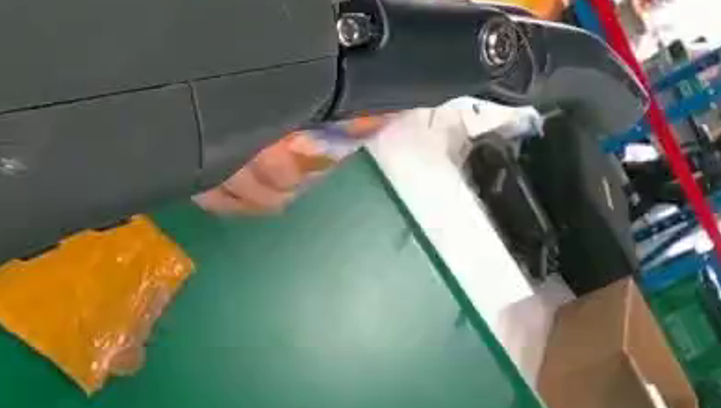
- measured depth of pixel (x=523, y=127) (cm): 120
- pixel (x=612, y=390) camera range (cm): 90
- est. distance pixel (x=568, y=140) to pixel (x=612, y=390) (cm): 45
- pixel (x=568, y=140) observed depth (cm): 122
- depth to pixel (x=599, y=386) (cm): 90
